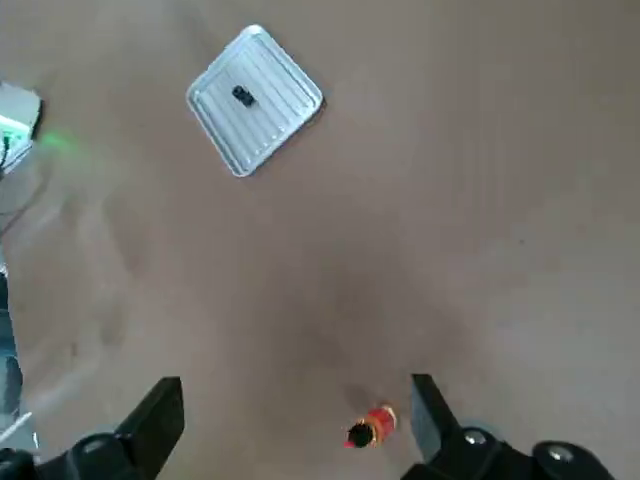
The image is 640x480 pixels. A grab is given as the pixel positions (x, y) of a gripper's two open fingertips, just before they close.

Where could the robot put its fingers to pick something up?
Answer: [[359, 408], [386, 451]]

